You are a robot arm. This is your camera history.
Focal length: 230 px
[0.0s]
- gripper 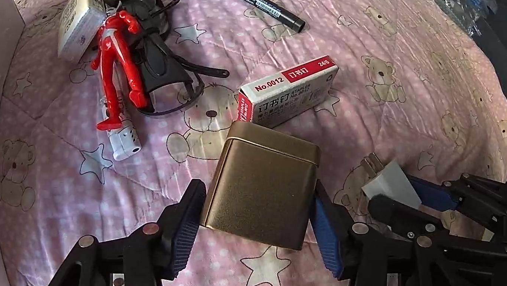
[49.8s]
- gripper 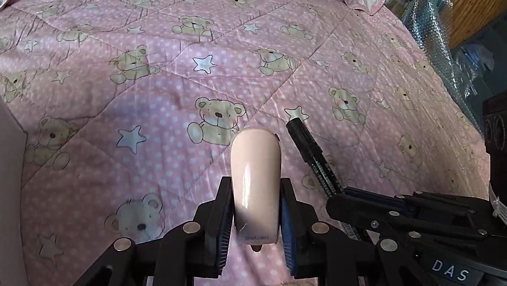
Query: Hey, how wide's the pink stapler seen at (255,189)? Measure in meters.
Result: Best guess: 0.022 metres.
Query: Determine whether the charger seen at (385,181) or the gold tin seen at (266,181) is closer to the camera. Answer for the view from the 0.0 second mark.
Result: The gold tin, it seems.
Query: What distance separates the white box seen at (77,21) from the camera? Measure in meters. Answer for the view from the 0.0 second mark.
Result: Its depth is about 0.125 metres.
